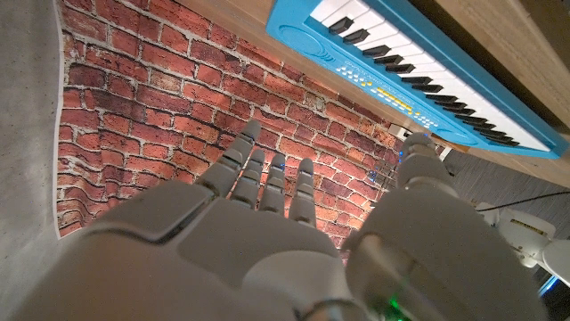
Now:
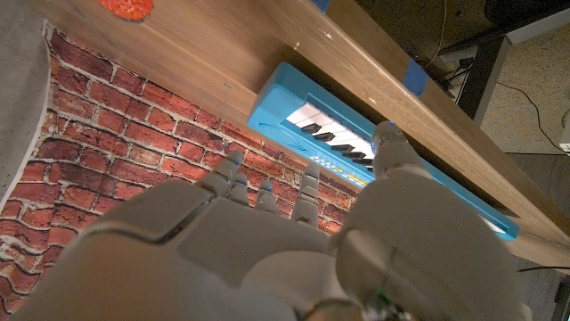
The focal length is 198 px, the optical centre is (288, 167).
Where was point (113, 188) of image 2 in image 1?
[143, 115]
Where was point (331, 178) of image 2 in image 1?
[356, 103]
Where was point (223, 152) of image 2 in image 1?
[241, 76]
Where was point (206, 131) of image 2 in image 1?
[221, 51]
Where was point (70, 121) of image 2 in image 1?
[87, 45]
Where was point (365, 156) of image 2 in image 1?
[402, 60]
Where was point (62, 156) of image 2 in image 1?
[91, 83]
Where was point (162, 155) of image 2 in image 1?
[181, 80]
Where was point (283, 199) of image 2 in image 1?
[304, 125]
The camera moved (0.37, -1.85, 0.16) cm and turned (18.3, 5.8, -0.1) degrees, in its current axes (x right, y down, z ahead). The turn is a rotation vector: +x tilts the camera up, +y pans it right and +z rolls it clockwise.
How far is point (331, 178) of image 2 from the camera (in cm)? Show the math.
Match in image 1: (356, 103)
Lens distortion: small
With the camera's turn undone = (356, 103) rotated by (-18.3, -5.8, 0.1) degrees = (332, 169)
Shift in y = 169 - 178 = -9 px, too small to triangulate
Estimated depth ≈ 99.1 cm
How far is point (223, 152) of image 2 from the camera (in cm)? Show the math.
Match in image 1: (241, 76)
Lens distortion: small, but non-square pixels can throw off triangulation
Estimated depth ≈ 83.5 cm
